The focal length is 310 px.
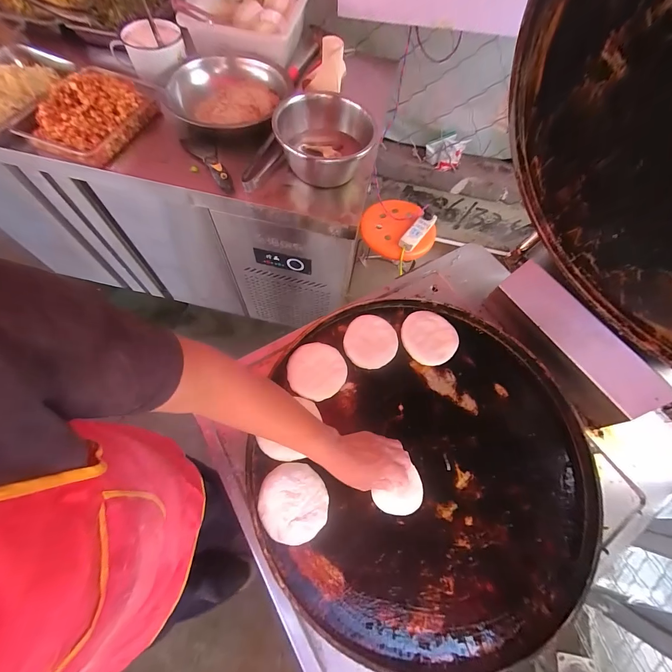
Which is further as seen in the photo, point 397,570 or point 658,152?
point 397,570

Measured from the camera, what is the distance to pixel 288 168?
0.714 meters

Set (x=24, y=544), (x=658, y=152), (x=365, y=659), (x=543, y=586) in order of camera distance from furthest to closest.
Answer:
1. (x=543, y=586)
2. (x=365, y=659)
3. (x=658, y=152)
4. (x=24, y=544)

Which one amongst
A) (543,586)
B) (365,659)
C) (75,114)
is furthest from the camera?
(75,114)

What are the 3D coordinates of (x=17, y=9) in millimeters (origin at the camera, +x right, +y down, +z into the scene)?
(-834, -855, 817)

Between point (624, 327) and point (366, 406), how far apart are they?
453 mm

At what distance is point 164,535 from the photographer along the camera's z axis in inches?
19.69

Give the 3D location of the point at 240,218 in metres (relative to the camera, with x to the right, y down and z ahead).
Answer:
(-0.224, -0.274, 0.729)

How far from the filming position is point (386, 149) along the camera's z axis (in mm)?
1313

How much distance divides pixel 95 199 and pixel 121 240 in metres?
0.171

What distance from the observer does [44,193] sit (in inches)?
31.42

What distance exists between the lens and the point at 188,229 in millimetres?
822

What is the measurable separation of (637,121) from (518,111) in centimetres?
15.2

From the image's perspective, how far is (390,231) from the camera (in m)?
1.146

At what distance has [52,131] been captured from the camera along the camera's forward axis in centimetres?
64.8

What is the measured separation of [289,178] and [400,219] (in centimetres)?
57.6

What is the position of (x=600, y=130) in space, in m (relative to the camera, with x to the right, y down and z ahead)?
(0.304, -0.236, 0.359)

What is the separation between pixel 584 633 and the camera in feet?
3.267

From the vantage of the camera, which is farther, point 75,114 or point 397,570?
point 75,114

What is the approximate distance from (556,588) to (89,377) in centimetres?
64.7

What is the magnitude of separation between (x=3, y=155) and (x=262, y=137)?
583mm

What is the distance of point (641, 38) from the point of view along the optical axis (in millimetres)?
282

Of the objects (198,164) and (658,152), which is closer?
(658,152)
